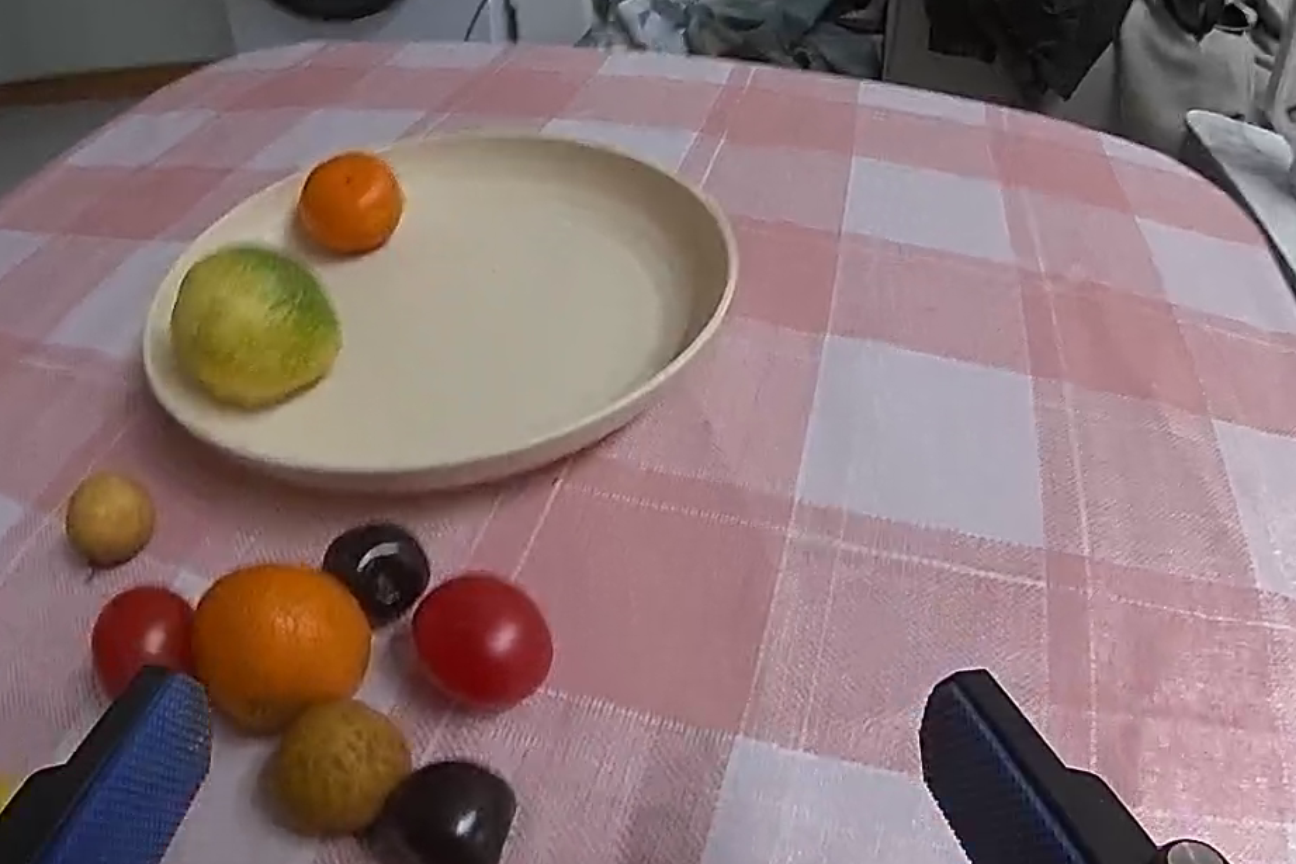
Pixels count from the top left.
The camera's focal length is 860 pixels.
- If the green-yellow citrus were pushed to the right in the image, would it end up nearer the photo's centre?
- Yes.
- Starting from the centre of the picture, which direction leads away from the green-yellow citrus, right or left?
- Right.
